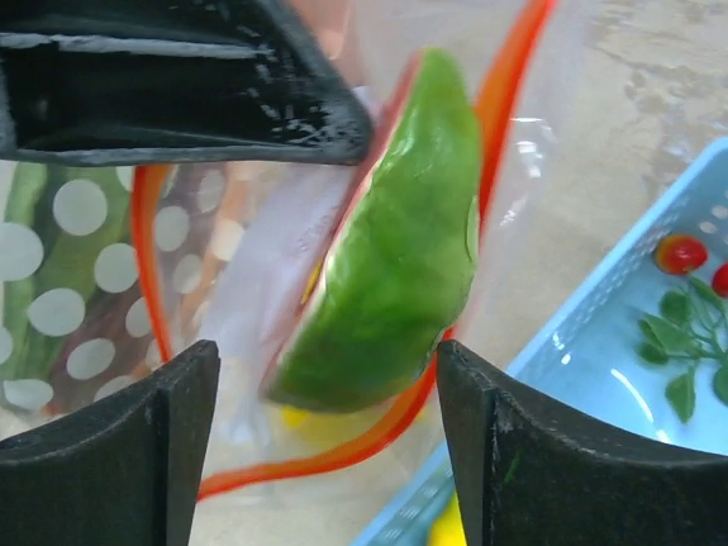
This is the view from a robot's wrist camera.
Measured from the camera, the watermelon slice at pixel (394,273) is 12 cm away.
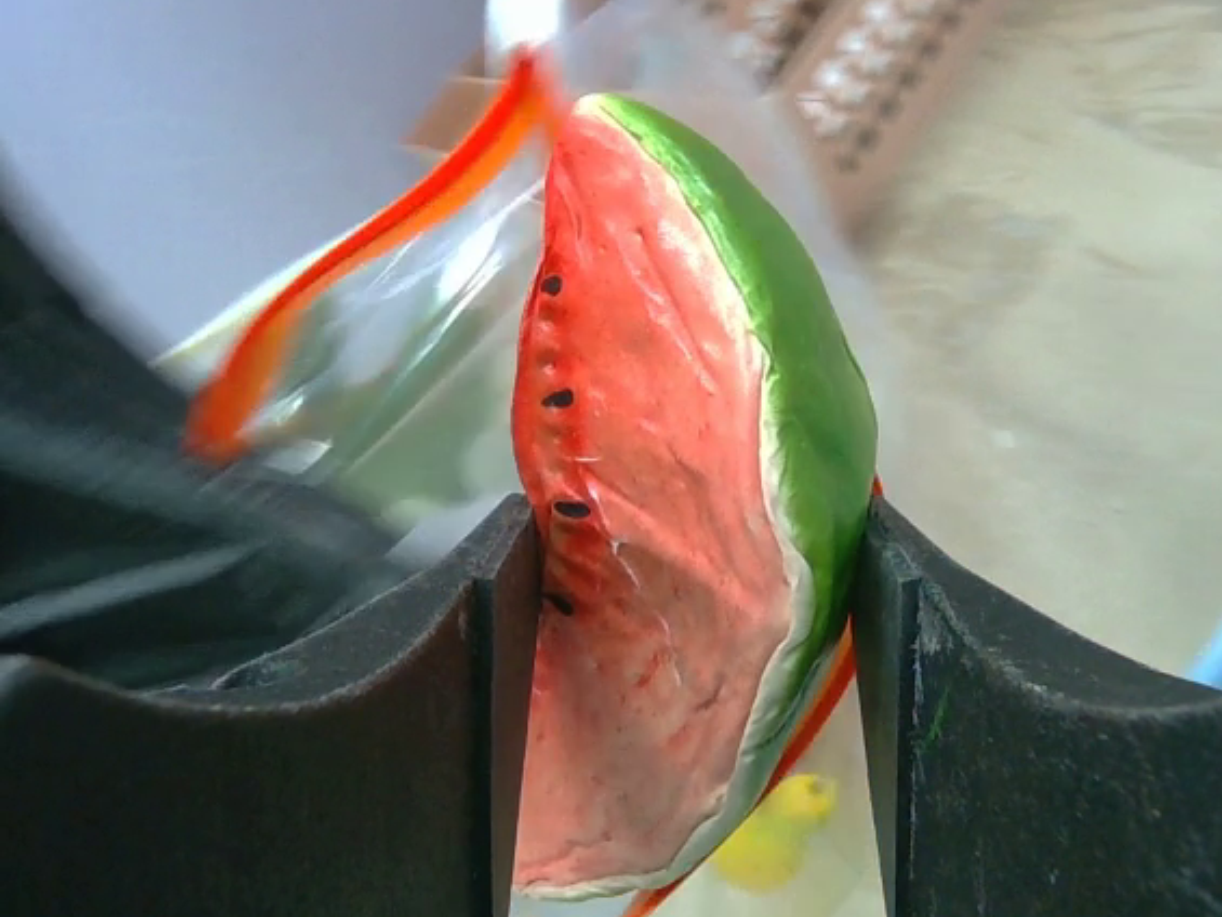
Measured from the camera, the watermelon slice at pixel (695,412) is 11 cm away.
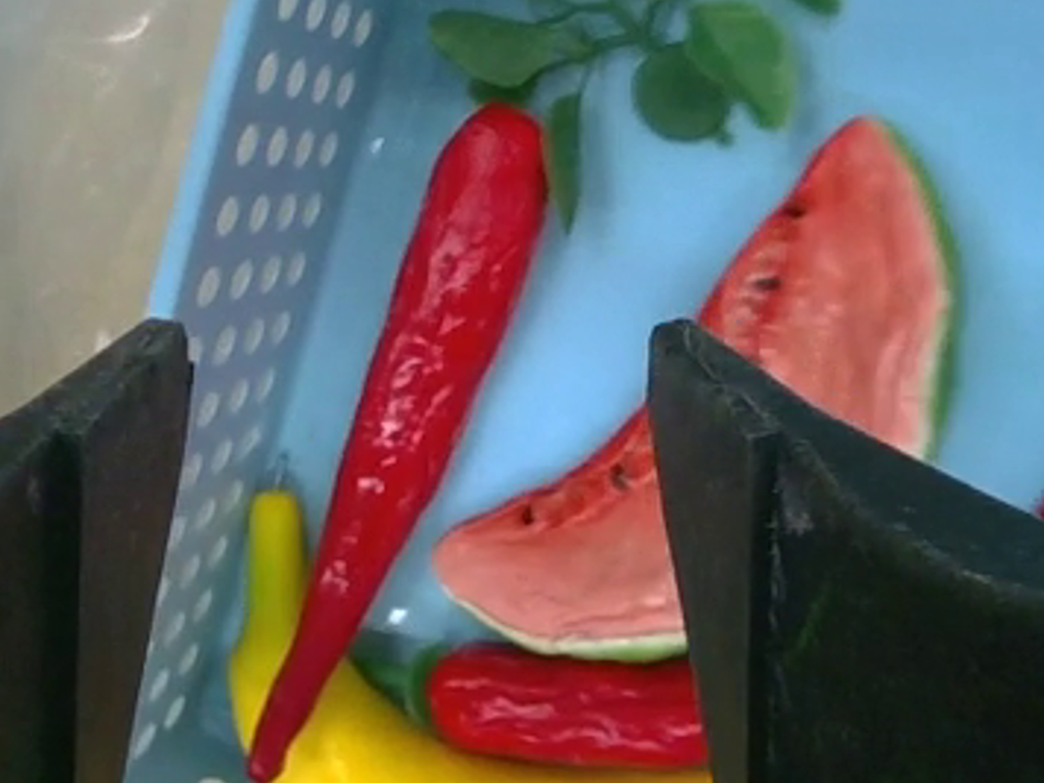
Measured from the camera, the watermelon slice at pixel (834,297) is 25 cm away.
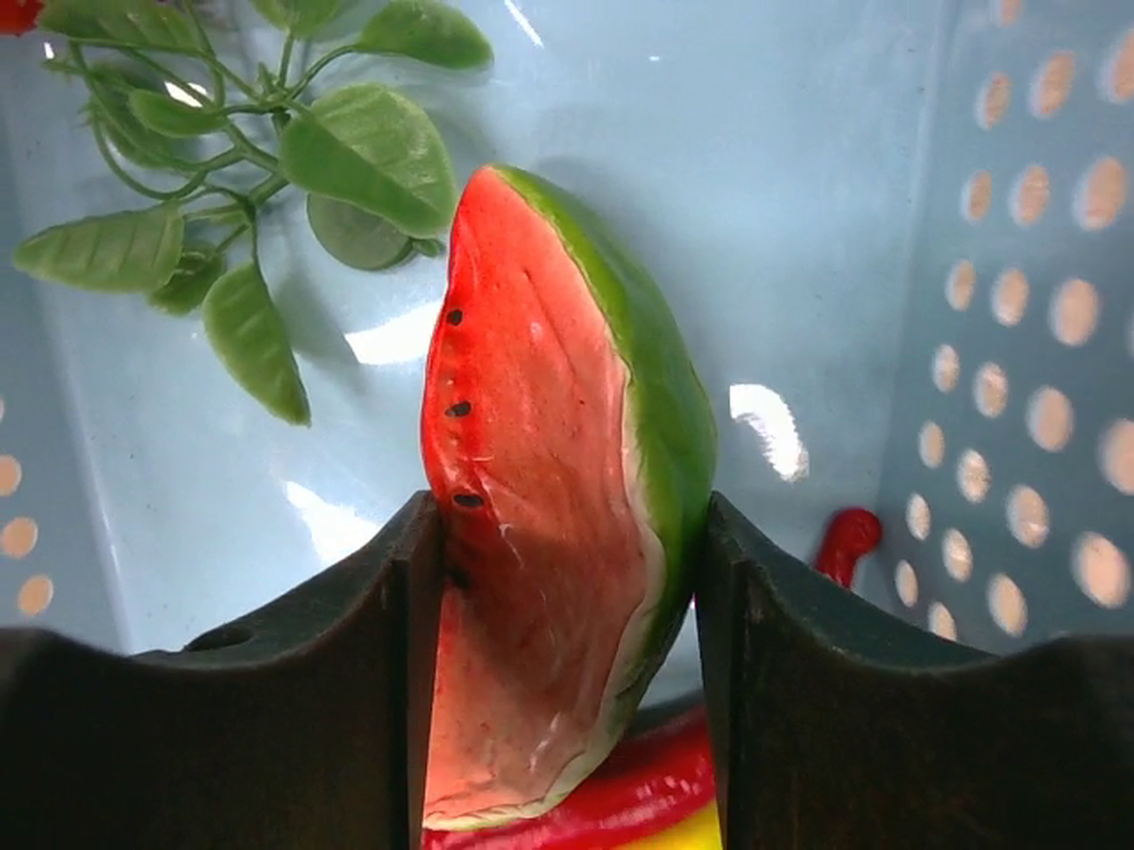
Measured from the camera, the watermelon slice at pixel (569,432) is 12 cm away.
